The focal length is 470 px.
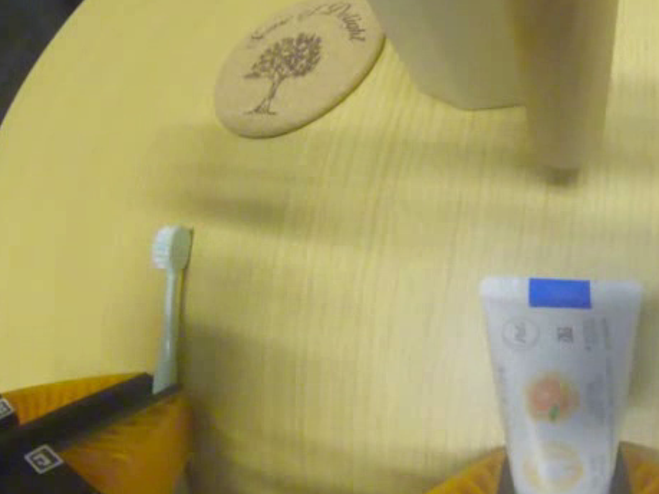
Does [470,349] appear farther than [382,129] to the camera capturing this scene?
No

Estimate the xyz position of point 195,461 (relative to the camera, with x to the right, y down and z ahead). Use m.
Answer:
(-0.068, 0.096, 0.181)

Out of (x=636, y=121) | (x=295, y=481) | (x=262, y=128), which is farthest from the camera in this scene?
(x=262, y=128)

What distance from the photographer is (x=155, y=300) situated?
205mm

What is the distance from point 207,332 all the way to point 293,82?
0.12 meters

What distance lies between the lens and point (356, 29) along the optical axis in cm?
18.3

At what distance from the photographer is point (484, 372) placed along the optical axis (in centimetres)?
13.0

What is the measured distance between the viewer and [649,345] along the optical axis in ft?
0.35

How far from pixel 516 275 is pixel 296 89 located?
0.12 metres

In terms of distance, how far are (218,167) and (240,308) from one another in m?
0.07

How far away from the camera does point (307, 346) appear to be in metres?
0.16

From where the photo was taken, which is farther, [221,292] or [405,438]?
[221,292]

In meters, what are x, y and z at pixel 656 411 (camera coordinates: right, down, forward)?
(0.090, 0.054, 0.103)

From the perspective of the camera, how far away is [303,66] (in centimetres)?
18.8

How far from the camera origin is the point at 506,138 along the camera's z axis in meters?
0.14

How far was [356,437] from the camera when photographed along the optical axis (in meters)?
0.14

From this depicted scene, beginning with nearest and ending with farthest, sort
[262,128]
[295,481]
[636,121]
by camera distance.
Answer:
[636,121]
[295,481]
[262,128]

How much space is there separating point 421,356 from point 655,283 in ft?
0.25

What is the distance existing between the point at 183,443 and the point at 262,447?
0.114ft

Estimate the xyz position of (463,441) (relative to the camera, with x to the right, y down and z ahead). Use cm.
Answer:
(3.7, 6.7, 12.8)

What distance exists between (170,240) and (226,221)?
1.06 inches

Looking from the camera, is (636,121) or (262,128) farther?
(262,128)

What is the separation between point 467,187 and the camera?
0.15m
